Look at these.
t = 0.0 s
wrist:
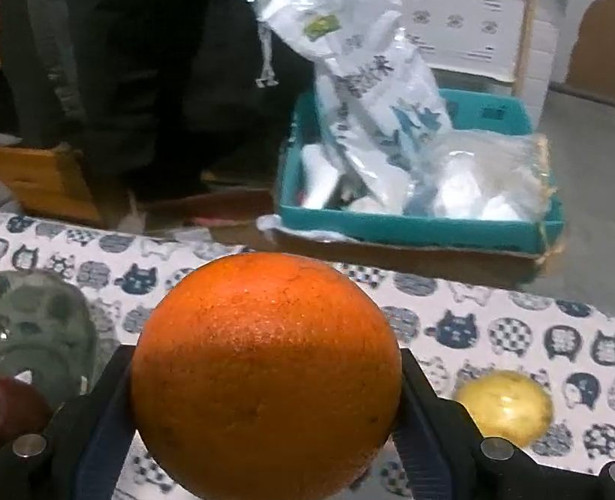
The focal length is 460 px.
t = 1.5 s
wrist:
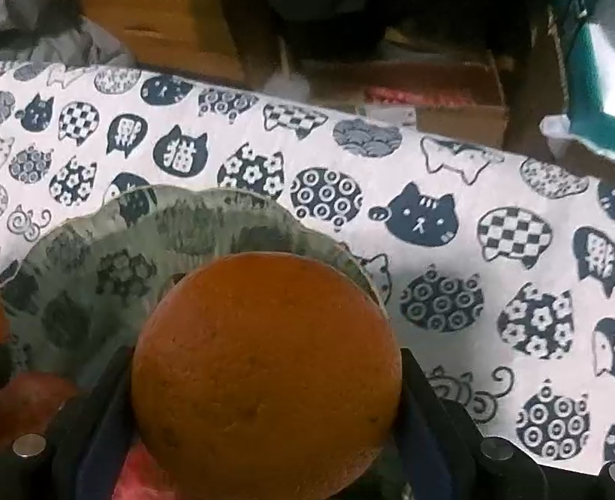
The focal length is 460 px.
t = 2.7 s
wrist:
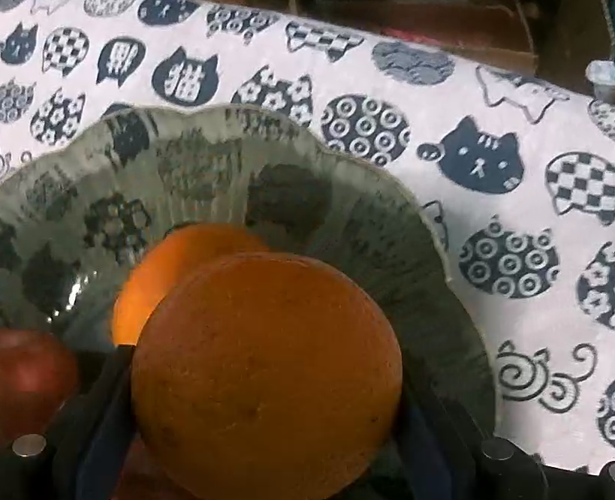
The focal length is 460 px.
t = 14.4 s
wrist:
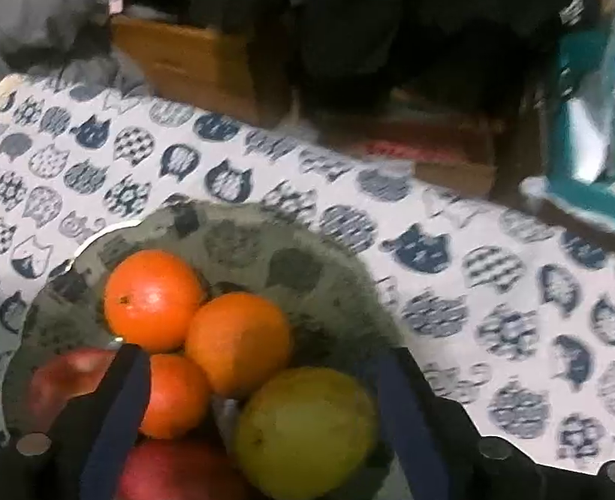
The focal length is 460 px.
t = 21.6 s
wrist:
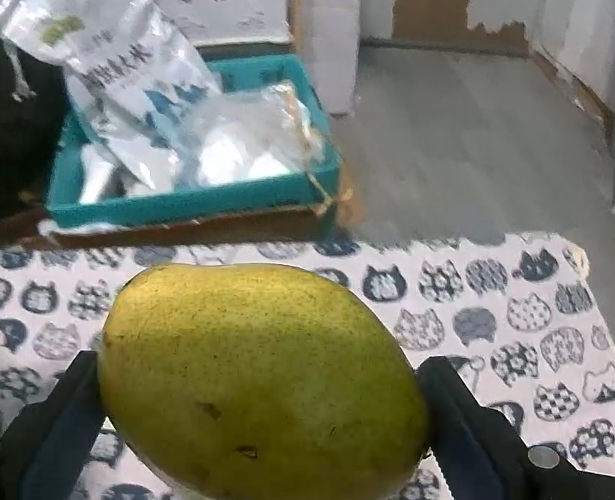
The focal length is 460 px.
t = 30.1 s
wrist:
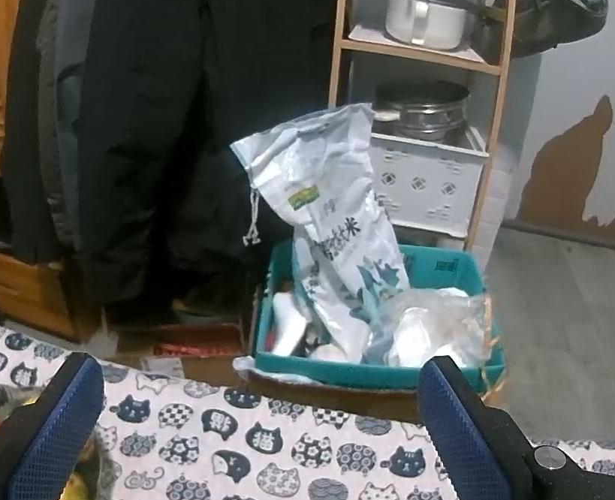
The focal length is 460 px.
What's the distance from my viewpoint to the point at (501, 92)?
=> 27.9 inches
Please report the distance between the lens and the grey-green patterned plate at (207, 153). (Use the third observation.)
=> 8.6 inches
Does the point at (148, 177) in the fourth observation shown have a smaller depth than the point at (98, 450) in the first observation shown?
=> no
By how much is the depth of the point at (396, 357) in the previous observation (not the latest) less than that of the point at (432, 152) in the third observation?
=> 4.1 inches
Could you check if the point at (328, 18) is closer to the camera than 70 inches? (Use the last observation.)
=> yes
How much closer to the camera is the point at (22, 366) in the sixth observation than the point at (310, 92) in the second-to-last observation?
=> 5.3 inches
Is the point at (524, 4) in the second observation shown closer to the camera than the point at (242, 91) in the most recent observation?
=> yes
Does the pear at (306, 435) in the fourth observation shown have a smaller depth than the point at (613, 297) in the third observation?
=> no
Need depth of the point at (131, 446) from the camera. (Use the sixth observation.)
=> 17.0 inches
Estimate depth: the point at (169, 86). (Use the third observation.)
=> 9.0 inches
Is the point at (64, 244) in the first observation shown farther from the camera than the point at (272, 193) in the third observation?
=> yes
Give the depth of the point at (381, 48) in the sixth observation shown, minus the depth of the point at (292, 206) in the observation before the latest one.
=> 6.8 inches
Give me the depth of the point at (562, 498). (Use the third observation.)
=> 2.7 inches
